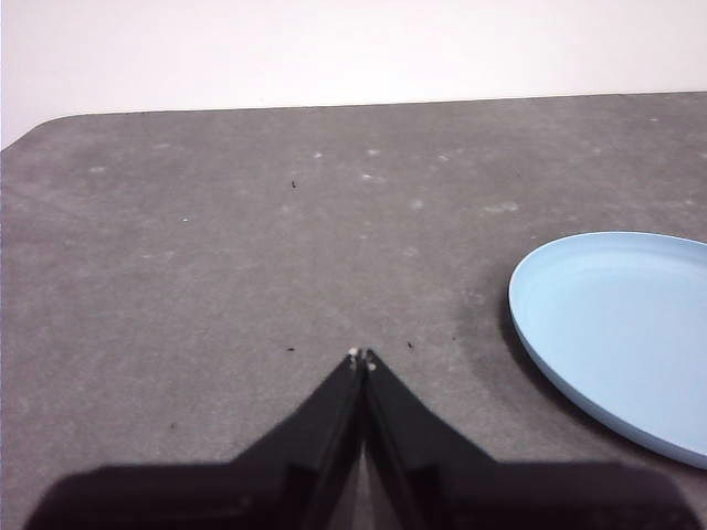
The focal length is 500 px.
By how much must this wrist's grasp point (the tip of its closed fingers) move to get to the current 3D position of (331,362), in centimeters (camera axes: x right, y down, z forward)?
(-1.8, 3.0, 16.3)

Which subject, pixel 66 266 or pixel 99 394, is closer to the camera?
pixel 99 394

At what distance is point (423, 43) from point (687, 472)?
0.639 metres

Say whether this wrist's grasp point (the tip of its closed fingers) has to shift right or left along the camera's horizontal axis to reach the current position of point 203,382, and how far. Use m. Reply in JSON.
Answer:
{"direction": "left", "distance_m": 0.089}

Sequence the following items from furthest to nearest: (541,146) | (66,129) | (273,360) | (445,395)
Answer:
(66,129) → (541,146) → (273,360) → (445,395)

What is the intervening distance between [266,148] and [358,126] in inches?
5.36

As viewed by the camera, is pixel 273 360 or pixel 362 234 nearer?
pixel 273 360

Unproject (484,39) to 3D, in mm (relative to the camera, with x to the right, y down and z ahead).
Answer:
(176, -326, 724)

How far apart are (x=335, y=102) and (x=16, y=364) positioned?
567 mm

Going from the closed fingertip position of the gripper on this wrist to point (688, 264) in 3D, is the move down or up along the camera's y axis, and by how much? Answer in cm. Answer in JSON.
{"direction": "up", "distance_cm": 2.8}

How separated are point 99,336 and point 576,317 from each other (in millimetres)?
302

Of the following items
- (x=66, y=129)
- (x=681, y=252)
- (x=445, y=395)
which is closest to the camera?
(x=445, y=395)

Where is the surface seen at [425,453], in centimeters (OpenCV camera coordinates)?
(1.0, 3.0, 8.1)

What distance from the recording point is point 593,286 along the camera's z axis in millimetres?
351

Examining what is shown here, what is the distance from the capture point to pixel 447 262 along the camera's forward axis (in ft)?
1.273

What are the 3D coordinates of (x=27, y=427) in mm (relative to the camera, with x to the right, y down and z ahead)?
(-171, 83, 256)

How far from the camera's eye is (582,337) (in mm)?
309

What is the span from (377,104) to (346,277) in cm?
45.6

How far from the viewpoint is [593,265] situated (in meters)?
0.365

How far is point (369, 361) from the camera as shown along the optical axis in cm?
12.2

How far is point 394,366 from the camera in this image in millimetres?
293

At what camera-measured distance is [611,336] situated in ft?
1.018

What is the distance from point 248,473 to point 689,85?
96.8 centimetres

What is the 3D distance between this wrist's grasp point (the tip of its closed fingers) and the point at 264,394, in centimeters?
15.8

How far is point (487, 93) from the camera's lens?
768mm

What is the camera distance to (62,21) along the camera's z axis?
2.130ft

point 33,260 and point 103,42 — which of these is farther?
point 103,42
